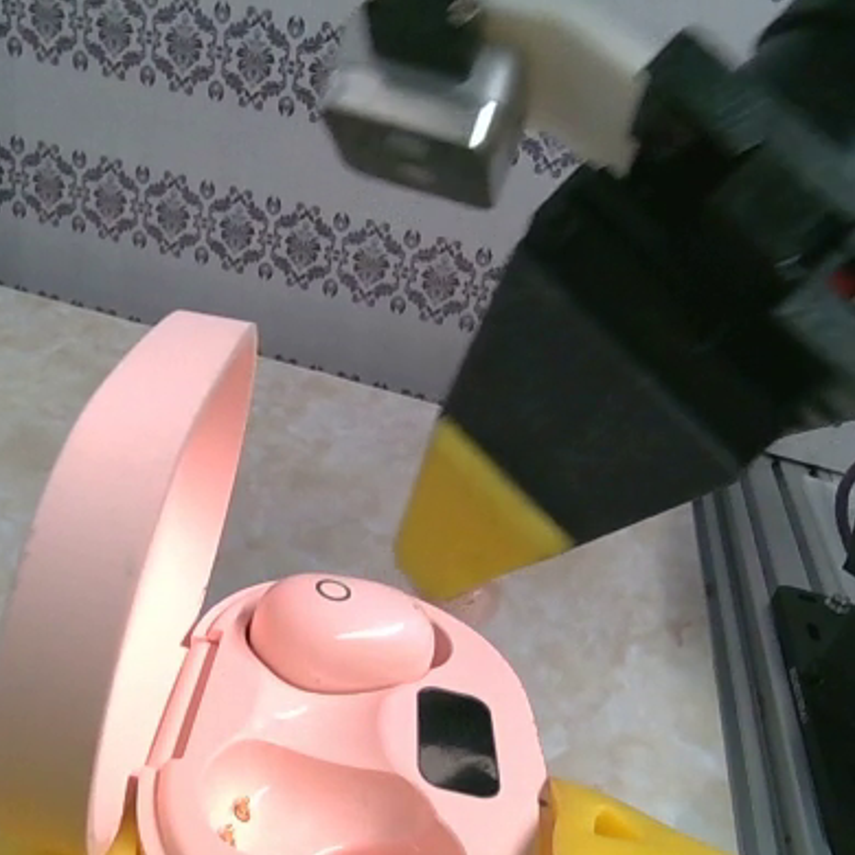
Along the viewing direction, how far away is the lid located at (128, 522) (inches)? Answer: 2.8 inches.
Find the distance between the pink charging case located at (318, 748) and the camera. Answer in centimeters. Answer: 9.0 centimeters.
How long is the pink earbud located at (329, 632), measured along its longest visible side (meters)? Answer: 0.022 meters.
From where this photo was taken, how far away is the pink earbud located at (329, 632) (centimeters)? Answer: 10.0 centimeters.
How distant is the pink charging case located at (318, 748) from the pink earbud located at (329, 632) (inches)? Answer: 0.6 inches.
